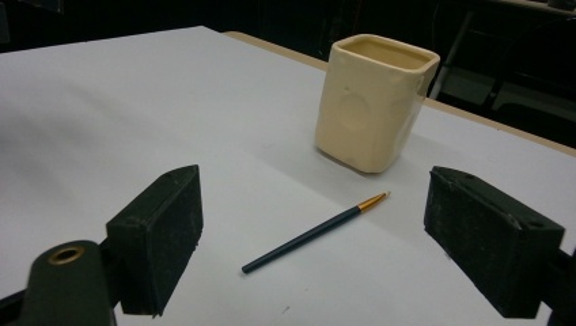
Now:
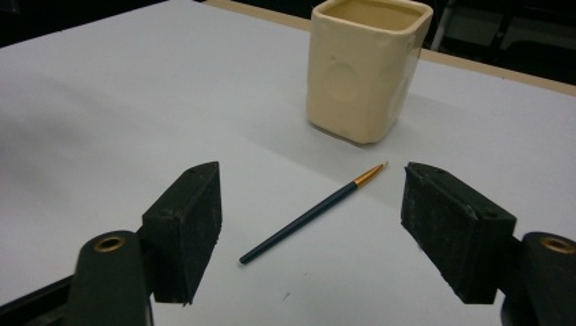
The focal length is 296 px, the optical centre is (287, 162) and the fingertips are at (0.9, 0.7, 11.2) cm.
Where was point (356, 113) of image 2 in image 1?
[363, 142]
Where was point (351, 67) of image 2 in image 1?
[363, 98]
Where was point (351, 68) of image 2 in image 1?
[363, 99]
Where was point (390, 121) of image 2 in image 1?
[394, 154]
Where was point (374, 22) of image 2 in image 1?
[387, 61]
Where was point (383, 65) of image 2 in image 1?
[393, 100]
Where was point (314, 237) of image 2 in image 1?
[317, 255]
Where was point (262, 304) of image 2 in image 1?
[261, 316]
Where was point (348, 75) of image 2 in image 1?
[360, 106]
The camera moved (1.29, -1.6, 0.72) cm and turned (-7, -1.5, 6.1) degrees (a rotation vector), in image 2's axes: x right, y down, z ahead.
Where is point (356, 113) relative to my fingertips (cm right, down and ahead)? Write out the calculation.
Match in image 1: (363, 142)
Lens distortion: small
Without the rotation = (363, 142) rotated by (7, 1.5, -6.1) degrees = (368, 96)
Shift in y = 96 - 113 = -17 px
Pixels from centre = 96 - 162 = -66 px
Depth = (focal length × move down - pixels from centre × move ahead) / shift = (296 × (-1.6) - (-66) × 0.72) / (-17) = (-473.6 - (-47.52)) / (-17) = -426.08 / (-17) = 25.1 cm
Right of the camera = (x - centre x) × depth / focal length = (356 - 287) × 25.1 / 296 = 5.9 cm
Down from the camera = (y - centre y) × depth / focal length = (113 - 162) × 25.1 / 296 = -4.2 cm
From the fingertips = (right, down, depth) - fingertips = (5.9, -4.2, 25.1) - (0.9, 0.7, 11.2) = (5.0, -4.9, 13.9) cm
Between the fingers? no
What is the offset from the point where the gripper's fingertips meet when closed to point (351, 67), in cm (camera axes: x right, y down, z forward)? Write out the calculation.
Match in image 1: (363, 98)
Lens distortion: small
Without the rotation = (363, 98) rotated by (7, 1.5, -6.1) degrees = (365, 50)
Shift in y = 50 - 67 = -17 px
Pixels from centre = 50 - 162 = -112 px
Depth = (focal length × move down - pixels from centre × move ahead) / shift = (296 × (-1.6) - (-112) × 0.72) / (-17) = (-473.6 - (-80.64)) / (-17) = -392.96 / (-17) = 23.1 cm
Right of the camera = (x - centre x) × depth / focal length = (351 - 287) × 23.1 / 296 = 5.0 cm
Down from the camera = (y - centre y) × depth / focal length = (67 - 162) × 23.1 / 296 = -7.4 cm
From the fingertips = (right, down, depth) - fingertips = (5.0, -7.4, 23.1) - (0.9, 0.7, 11.2) = (4.1, -8.1, 11.9) cm
Between the fingers? no
